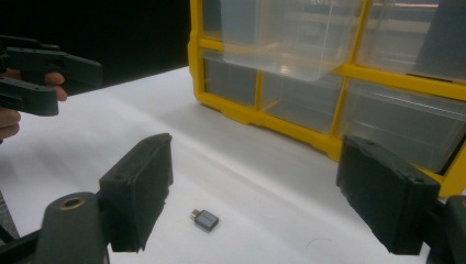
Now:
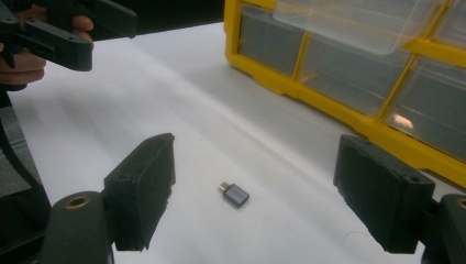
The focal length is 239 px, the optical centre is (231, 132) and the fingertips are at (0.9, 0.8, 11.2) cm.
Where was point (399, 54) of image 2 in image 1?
[334, 78]
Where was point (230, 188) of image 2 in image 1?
[200, 214]
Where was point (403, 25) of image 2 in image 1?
[321, 53]
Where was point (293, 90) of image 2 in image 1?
[257, 119]
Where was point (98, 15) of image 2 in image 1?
[67, 70]
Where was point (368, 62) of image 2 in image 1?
[313, 87]
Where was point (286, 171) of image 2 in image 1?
[253, 192]
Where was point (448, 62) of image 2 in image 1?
[372, 80]
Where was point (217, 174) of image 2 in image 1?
[188, 203]
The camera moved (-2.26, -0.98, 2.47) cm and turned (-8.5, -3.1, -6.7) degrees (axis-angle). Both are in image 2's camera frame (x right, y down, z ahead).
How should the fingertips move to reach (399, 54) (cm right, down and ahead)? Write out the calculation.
Same point in image 1: (334, 78)
Lens distortion: small
With the camera's turn undone = (334, 78) rotated by (8.5, 3.1, 6.7) degrees = (363, 52)
Shift in x = 363 - 399 = -36 px
Pixels from centre = 363 - 231 = 132 px
Depth = (focal length * move right - pixels from centre * move ahead) / shift = (239 * (-2.26) - 132 * 2.47) / (-36) = (-540.14 - 326.04) / (-36) = -866.18 / (-36) = 24.1 cm
Right of the camera ≈ 17.1 cm
Down from the camera ≈ -8.0 cm
Offset = (right, down, depth) - fingertips = (17.1, -8.0, 24.1) - (0.9, 0.8, 11.2) = (16.2, -8.8, 12.9) cm
Is that point where the fingertips would close? no
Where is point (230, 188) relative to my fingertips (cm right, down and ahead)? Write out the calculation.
Same point in image 1: (200, 214)
Lens distortion: small
With the camera's turn undone = (200, 214) rotated by (8.5, 3.1, 6.7) degrees = (207, 173)
Shift in x = 207 - 230 = -23 px
Pixels from centre = 207 - 231 = -24 px
Depth = (focal length * move right - pixels from centre * move ahead) / shift = (239 * (-2.26) - (-24) * 2.47) / (-23) = (-540.14 - (-59.28)) / (-23) = -480.86 / (-23) = 20.9 cm
Right of the camera = (x - centre x) * depth / focal length = (230 - 231) * 20.9 / 239 = -0.1 cm
Down from the camera = (y - centre y) * depth / focal length = (188 - 132) * 20.9 / 239 = 4.9 cm
Offset = (right, down, depth) - fingertips = (-0.1, 4.9, 20.9) - (0.9, 0.8, 11.2) = (-1.0, 4.1, 9.7) cm
Is that point where the fingertips would close? no
